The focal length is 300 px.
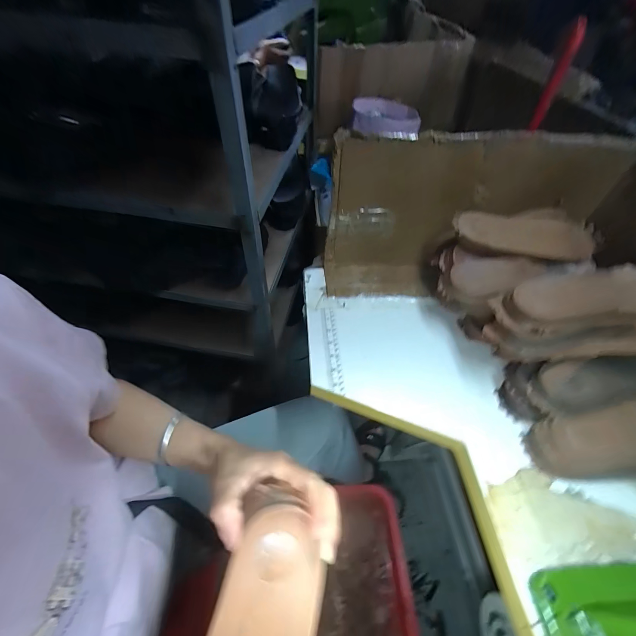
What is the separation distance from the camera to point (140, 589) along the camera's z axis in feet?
1.05

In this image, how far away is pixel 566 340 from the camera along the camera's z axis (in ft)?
1.29

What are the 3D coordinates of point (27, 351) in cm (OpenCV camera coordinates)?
(-19.1, 2.2, 19.5)

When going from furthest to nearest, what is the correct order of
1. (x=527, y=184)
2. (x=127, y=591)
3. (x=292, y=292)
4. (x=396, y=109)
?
(x=292, y=292)
(x=396, y=109)
(x=527, y=184)
(x=127, y=591)

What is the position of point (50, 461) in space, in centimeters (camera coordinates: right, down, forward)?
(-18.8, 10.1, 20.9)

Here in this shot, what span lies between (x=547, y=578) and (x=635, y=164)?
614 millimetres

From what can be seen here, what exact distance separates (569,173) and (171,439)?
72.2 centimetres

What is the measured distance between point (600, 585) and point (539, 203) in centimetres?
54.7

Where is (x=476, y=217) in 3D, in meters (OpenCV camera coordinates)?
(0.279, -0.177, 0.522)

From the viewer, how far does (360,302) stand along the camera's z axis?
1.822ft

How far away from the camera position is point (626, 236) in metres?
0.49

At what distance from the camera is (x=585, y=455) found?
1.231ft

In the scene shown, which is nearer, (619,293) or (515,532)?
(515,532)

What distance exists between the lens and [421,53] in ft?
2.62

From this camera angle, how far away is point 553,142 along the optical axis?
0.46m

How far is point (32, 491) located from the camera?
0.644ft

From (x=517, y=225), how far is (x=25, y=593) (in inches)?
27.97

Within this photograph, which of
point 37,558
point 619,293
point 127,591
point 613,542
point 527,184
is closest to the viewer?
point 37,558

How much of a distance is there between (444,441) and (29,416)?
17.30 inches

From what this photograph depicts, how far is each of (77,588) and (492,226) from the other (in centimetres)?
67.1

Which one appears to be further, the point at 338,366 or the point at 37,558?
the point at 338,366

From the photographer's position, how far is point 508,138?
1.536ft

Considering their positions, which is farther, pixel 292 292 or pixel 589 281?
pixel 292 292
